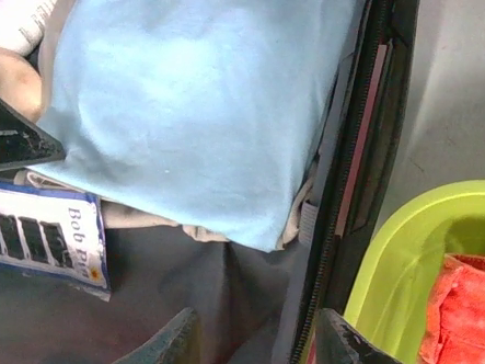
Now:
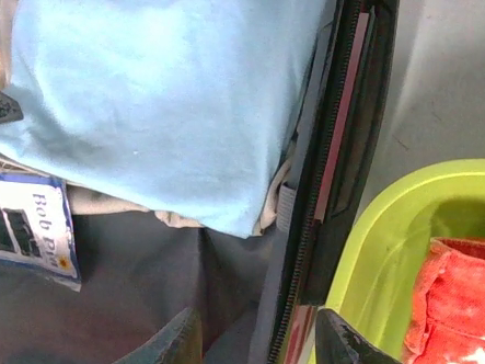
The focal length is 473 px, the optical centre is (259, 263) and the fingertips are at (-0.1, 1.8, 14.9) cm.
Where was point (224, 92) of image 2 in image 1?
[250, 116]
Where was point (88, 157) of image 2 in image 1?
[122, 175]
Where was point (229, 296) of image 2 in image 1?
[251, 307]
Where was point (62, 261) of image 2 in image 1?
[94, 272]
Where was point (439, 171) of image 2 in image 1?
[453, 191]
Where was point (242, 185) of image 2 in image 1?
[267, 203]
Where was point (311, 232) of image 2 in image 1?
[332, 246]
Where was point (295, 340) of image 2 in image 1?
[314, 348]
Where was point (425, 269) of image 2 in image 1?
[439, 282]
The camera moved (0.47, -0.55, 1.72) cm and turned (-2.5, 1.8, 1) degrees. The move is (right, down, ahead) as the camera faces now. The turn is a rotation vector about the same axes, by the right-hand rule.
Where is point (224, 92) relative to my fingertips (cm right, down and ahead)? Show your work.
Match in image 1: (250, 116)
Lens distortion: small
Without the rotation = (250, 116) rotated by (2.5, -1.8, -1) degrees = (232, 93)
Disparity in x = 232 - 224 = 8 px, too small to triangulate
Depth by eye ≈ 29.2 cm
Right of the camera = (x - centre x) * depth / focal length = (224 - 259) * 29.2 / 473 = -2.2 cm
Down from the camera = (y - centre y) * depth / focal length = (92 - 263) * 29.2 / 473 = -10.6 cm
Offset = (right, down, depth) - fingertips = (-2.2, -10.6, 29.2) - (-0.1, 1.8, 14.9) = (-2.1, -12.4, 14.3) cm
Between the fingers? no
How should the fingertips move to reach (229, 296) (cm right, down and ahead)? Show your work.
Match in image 1: (251, 307)
Lens distortion: small
Without the rotation = (251, 307) rotated by (2.5, -1.8, -1) degrees = (237, 287)
Disparity in y = 287 - 296 = -9 px, too small to triangulate
Depth by eye ≈ 31.5 cm
Right of the camera = (x - centre x) * depth / focal length = (229 - 259) * 31.5 / 473 = -2.0 cm
Down from the camera = (y - centre y) * depth / focal length = (296 - 263) * 31.5 / 473 = 2.2 cm
Offset = (right, down, depth) - fingertips = (-2.0, 2.2, 31.5) - (-0.1, 1.8, 14.9) = (-1.9, 0.4, 16.6) cm
Between the fingers? no
